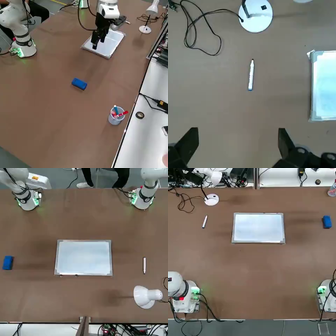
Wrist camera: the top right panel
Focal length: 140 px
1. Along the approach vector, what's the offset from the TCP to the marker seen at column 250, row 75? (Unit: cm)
Only counting the approach direction, the marker seen at column 250, row 75 is forward of the fingertip plane by 43.4 cm.
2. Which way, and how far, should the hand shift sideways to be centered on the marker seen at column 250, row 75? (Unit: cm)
The sideways correction needed to align the end effector with the marker seen at column 250, row 75 is 2.0 cm right.
